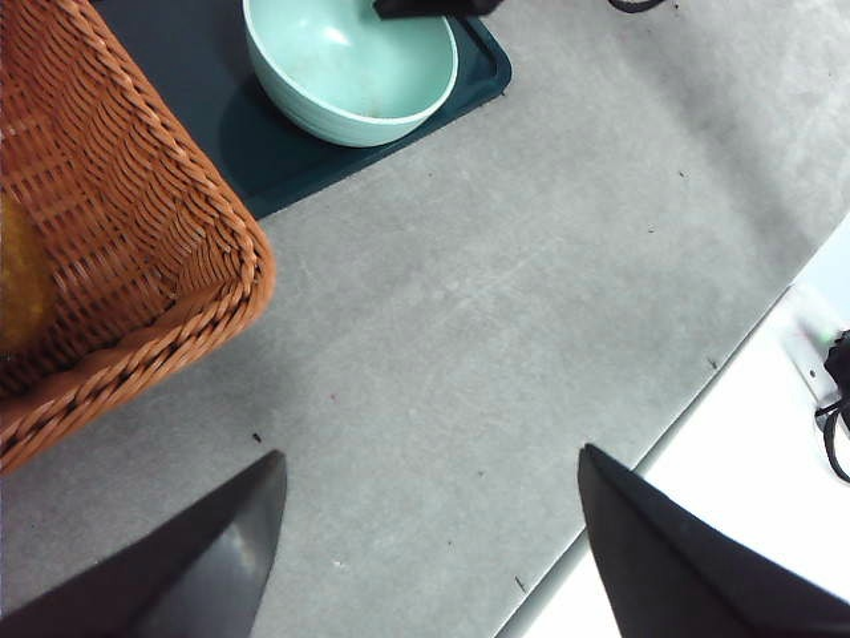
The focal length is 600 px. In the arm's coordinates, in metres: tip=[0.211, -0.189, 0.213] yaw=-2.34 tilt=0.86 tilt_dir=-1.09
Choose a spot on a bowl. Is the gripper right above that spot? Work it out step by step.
Bowl: at (359, 79)
Spot straight below the gripper: (298, 549)
Error right in the image ≈ 0.010 m
Error up in the image ≈ 0.283 m
Image right, in the arm's axes = (cos(yaw), sin(yaw)) = (cos(-2.34), sin(-2.34)) = (-0.696, -0.718)
Image up, in the arm's axes = (-sin(yaw), cos(yaw)) = (0.718, -0.696)
Move = error right · image right + error up · image up = 0.010 · (-0.696, -0.718) + 0.283 · (0.718, -0.696) = (0.196, -0.204) m
Target = tip + move = (0.211, -0.189) + (0.196, -0.204) = (0.407, -0.393) m
Distance to move = √(0.196² + (-0.204)²) = 0.283 m
Lined up (within 0.02 m)? 0.283 ≥ 0.02, so no
